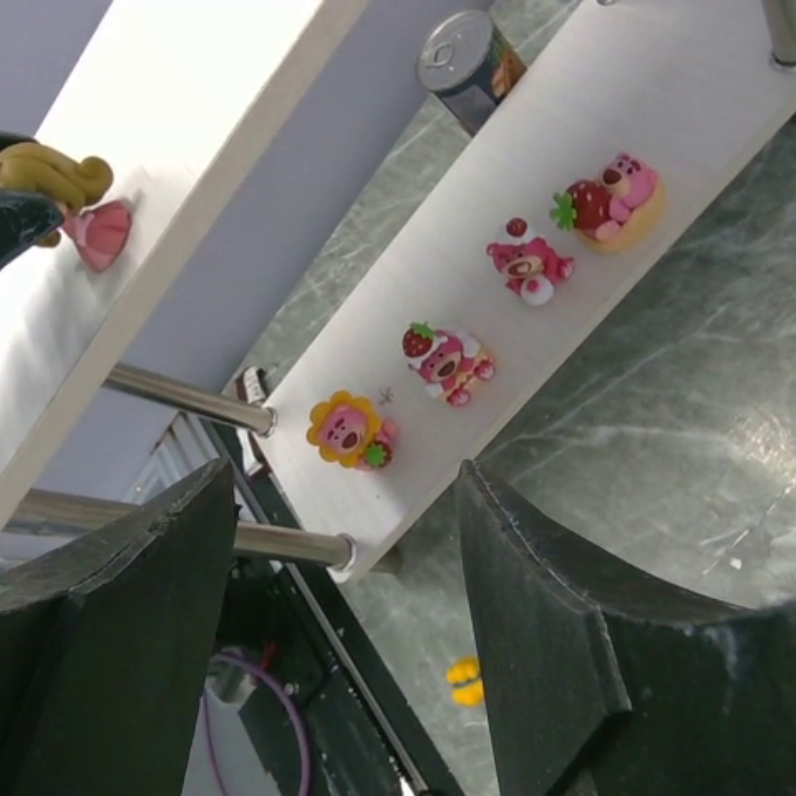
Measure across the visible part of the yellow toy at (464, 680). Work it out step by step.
Physical size ≈ 3.2 cm
Endpoints: (461, 658), (469, 705)
Size in the image = √((469 − 461)² + (705 − 658)²) = 48 px
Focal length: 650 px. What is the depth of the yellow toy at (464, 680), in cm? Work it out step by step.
Distance from the camera = focal length × physical size / size in the image = 650 × 3.2 / 48 = 43.3 cm
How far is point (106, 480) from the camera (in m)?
0.834
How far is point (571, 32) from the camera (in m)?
0.512
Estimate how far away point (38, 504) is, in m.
0.336
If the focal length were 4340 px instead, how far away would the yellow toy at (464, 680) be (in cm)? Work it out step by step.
Distance from the camera = focal length × physical size / size in the image = 4340 × 3.2 / 48 = 289.3 cm
